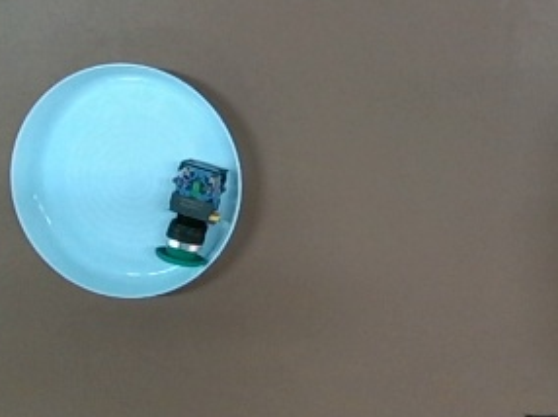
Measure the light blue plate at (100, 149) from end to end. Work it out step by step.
Real size ≈ 18.3 cm
Edge pixels: (126, 65), (126, 297)
Apparent size = 297 − 65 = 232 px
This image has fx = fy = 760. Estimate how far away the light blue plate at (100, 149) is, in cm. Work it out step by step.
Depth = focal length × real size ÷ apparent size = 760 × 18.3 ÷ 232 = 59.9 cm
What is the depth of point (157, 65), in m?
0.592
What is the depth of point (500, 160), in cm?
57.9
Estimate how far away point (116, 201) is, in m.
0.603
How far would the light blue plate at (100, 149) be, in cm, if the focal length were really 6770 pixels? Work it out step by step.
Depth = focal length × real size ÷ apparent size = 6770 × 18.3 ÷ 232 = 534.0 cm
